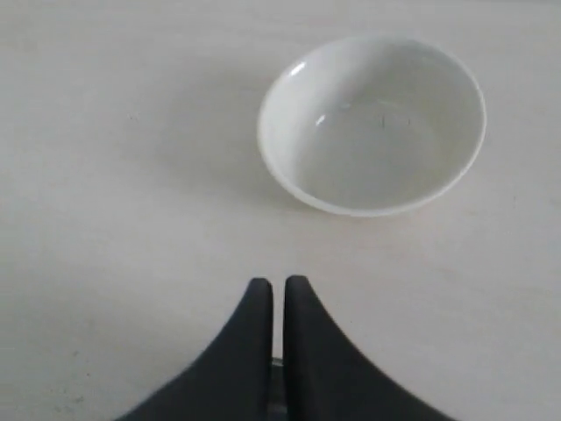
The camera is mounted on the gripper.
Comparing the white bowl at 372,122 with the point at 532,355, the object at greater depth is the white bowl at 372,122.
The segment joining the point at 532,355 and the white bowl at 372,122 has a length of 6.9 inches.
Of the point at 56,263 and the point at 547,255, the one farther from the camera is the point at 56,263.
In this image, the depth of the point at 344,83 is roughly 12.3 inches.
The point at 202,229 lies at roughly 11.7 inches from the camera.
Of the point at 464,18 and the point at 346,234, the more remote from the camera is the point at 464,18.
